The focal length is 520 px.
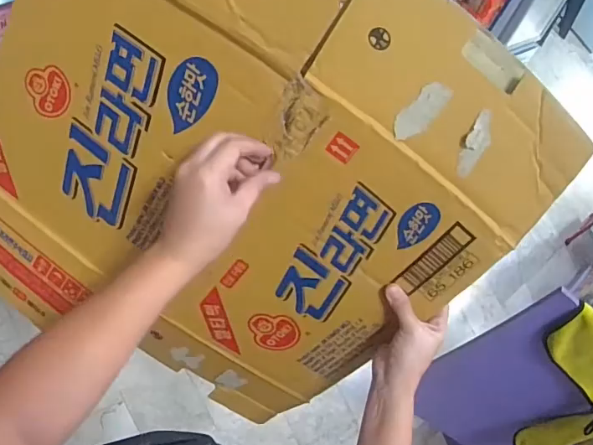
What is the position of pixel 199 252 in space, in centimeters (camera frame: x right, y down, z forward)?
(-8.2, 2.5, 42.9)

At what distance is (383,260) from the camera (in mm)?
540

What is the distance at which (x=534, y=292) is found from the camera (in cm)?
233.0

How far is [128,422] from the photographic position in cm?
132.4

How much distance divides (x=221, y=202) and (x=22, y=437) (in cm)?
24.9

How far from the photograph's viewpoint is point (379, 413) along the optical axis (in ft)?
1.748

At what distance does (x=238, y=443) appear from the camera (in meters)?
1.371

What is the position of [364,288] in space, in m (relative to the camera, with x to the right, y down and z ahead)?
(0.077, 0.070, 0.567)

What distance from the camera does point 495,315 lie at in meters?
2.025

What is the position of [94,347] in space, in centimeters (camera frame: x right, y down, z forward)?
(-15.6, 9.9, 37.4)

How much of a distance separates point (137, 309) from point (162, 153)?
7.46 inches

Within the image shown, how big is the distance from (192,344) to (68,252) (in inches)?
8.27

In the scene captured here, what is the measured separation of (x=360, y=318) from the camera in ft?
1.938

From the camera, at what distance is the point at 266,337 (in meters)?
0.633

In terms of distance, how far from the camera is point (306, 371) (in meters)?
0.660
